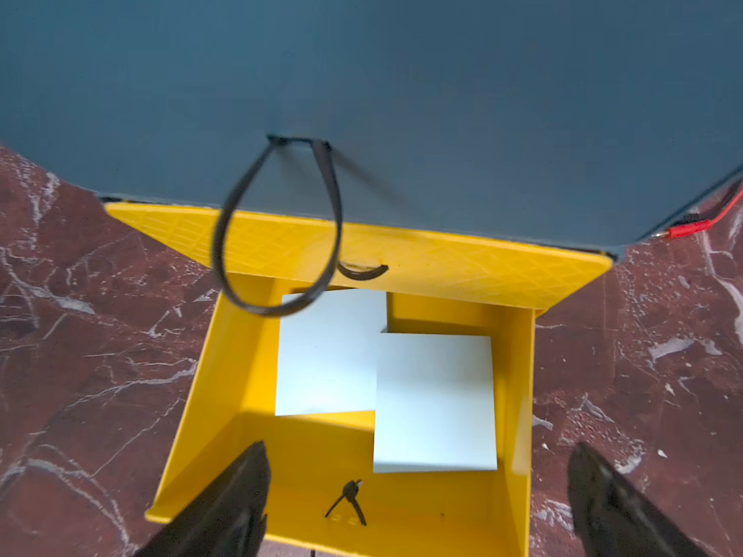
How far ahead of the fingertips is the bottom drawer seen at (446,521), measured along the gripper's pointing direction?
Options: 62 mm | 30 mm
62 mm
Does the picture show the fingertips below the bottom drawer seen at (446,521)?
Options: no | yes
no
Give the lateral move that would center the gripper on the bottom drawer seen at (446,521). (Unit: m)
right: 0.018 m
